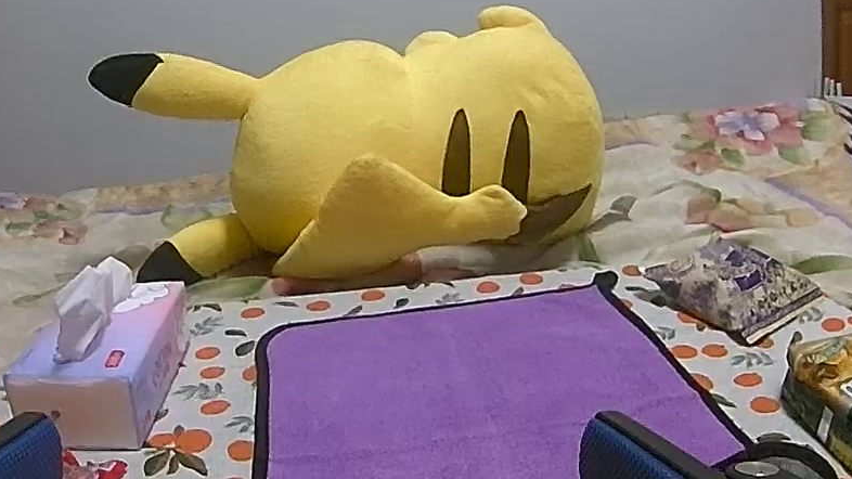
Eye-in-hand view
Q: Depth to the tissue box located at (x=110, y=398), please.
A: Relative to the camera, the tissue box located at (x=110, y=398) sits at a depth of 0.489 metres.
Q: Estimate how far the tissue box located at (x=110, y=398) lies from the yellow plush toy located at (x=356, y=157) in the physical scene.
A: Measured in 3D, the distance from the yellow plush toy located at (x=356, y=157) to the tissue box located at (x=110, y=398) is 0.311 metres.
